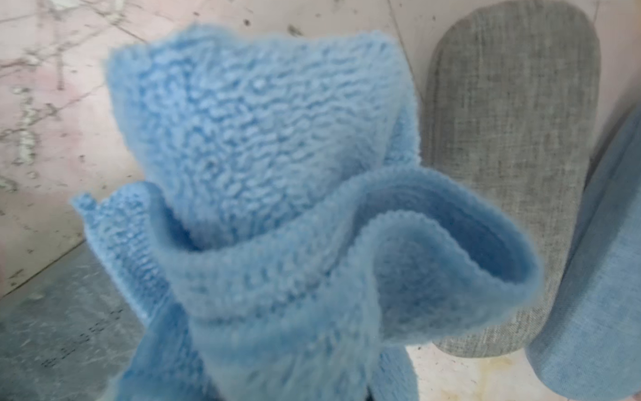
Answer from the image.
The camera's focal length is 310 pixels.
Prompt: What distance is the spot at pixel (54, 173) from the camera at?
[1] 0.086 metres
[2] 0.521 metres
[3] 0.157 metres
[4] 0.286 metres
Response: 3

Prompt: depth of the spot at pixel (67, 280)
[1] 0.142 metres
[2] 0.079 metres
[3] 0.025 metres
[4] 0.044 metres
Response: 1

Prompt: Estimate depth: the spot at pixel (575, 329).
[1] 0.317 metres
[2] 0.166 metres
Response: 2

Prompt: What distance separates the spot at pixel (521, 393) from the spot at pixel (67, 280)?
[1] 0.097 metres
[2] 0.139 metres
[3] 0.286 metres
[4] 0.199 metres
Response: 3

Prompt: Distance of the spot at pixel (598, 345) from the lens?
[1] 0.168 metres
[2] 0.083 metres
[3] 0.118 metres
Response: 1

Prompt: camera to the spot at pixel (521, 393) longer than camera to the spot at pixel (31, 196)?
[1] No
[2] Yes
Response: 2

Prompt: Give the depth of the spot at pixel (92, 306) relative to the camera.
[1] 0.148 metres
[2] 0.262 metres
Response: 1

